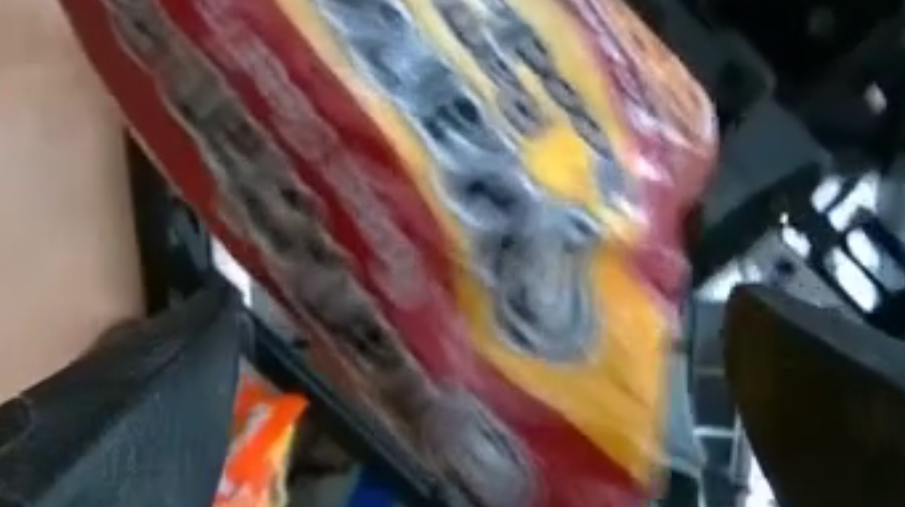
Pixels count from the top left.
fingertip move to the packet at (372, 91) (cm; count left and down and forward as positive)	1, -3, 1
